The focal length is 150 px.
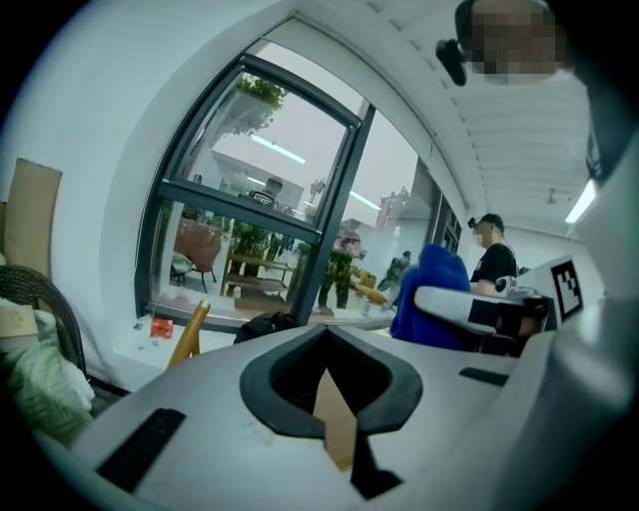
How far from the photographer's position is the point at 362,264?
124.3cm

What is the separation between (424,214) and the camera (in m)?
1.555

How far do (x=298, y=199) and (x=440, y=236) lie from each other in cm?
188.6

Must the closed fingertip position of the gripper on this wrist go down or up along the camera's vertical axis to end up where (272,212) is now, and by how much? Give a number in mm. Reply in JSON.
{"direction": "up", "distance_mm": 252}

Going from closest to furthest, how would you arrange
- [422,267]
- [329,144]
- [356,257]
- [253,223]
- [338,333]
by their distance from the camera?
[338,333]
[422,267]
[253,223]
[329,144]
[356,257]

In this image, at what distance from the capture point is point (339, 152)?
0.832 metres

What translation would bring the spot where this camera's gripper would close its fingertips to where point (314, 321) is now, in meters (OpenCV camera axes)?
(-0.074, 0.471, 0.966)

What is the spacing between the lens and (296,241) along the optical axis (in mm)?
902

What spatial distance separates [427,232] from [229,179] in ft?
6.868

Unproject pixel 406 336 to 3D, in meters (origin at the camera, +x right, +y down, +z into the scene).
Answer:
(0.081, 0.081, 0.123)

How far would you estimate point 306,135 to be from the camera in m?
0.733

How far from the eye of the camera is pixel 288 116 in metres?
0.660

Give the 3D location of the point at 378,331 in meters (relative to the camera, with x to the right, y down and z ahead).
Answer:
(0.524, 0.741, 1.263)

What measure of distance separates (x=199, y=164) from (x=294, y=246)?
672 mm

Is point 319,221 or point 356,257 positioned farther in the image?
point 356,257

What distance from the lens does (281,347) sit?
0.073m

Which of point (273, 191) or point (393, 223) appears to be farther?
point (393, 223)

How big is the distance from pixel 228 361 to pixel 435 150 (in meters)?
2.124

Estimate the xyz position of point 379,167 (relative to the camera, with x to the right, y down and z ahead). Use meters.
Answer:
(0.439, -0.659, 1.027)

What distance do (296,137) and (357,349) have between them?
0.962 meters

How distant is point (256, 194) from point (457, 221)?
266.0 cm

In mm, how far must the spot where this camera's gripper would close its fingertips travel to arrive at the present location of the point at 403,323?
74

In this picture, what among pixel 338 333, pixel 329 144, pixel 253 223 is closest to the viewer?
pixel 338 333

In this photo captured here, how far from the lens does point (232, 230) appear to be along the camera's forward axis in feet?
2.563

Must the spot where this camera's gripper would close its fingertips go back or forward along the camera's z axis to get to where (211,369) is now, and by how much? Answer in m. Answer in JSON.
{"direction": "back", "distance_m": 0.064}

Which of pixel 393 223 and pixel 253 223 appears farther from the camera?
pixel 393 223

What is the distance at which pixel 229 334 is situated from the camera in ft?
2.211
